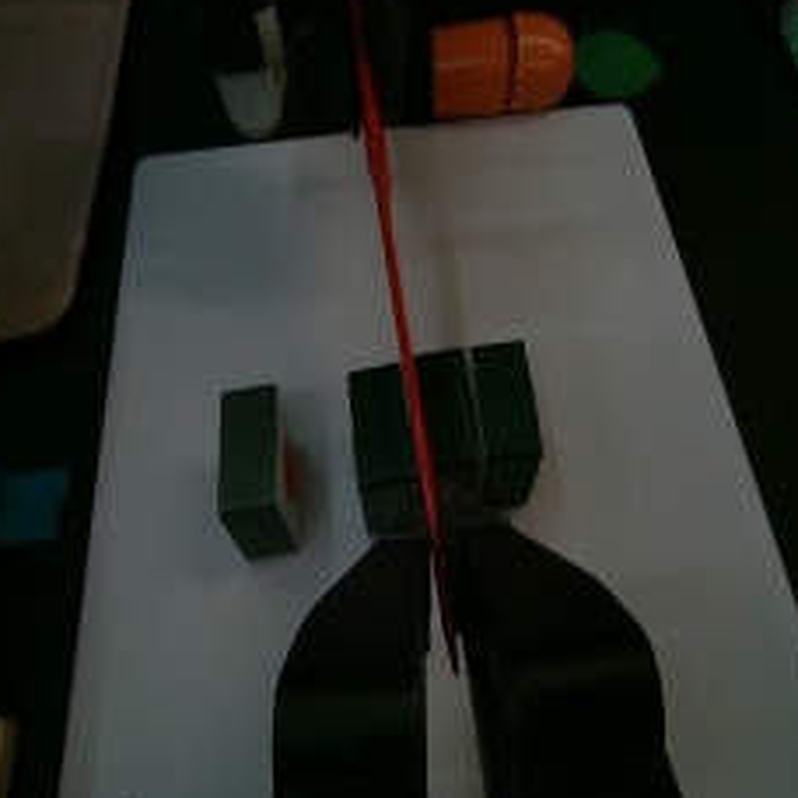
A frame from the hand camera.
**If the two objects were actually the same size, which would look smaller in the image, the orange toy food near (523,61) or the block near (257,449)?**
the orange toy food

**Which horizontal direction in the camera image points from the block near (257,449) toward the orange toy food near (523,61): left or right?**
right

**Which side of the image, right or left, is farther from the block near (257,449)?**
right

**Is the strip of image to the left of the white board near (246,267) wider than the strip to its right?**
no

